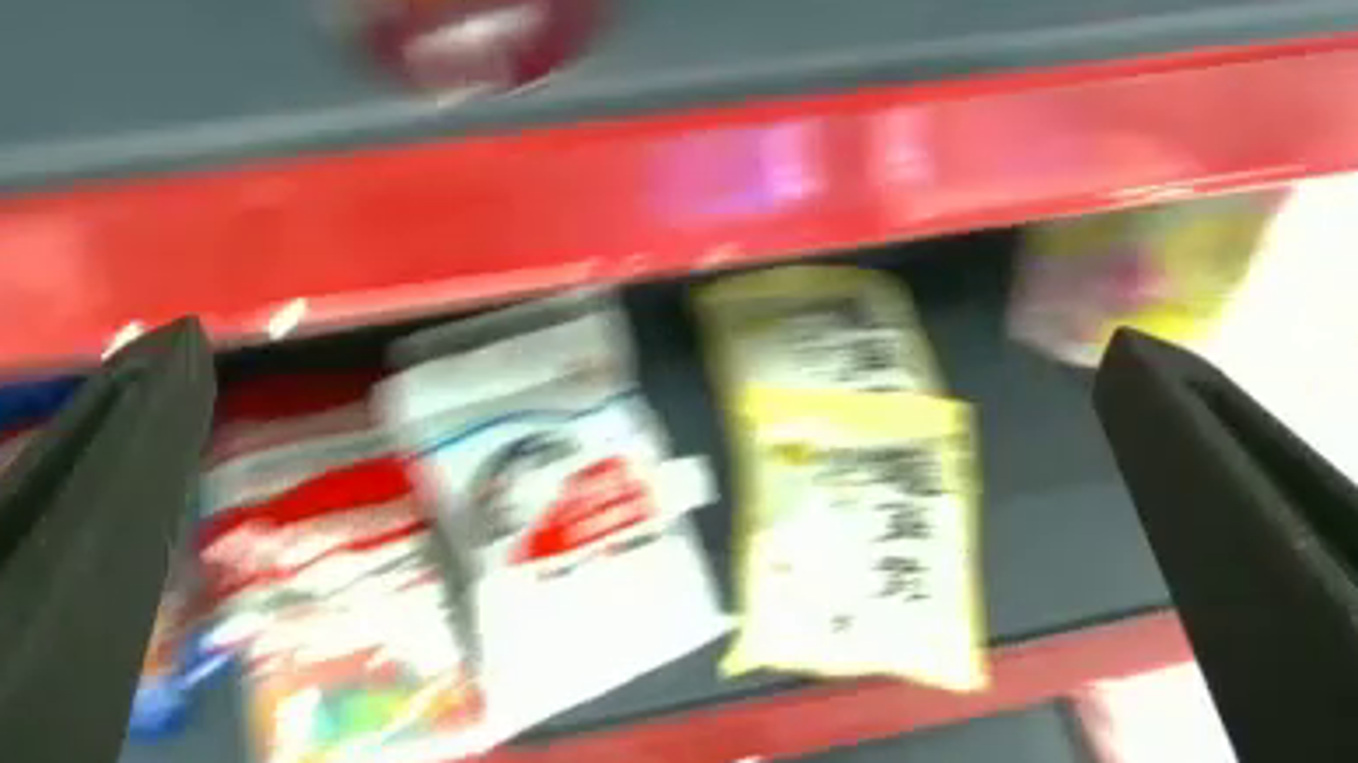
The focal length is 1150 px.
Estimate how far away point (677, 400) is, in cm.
73.0
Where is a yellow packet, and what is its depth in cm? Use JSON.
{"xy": [852, 460], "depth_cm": 68.1}
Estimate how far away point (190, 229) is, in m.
0.27
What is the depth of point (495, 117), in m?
0.28
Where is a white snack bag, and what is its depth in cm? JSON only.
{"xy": [519, 418], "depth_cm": 66.2}
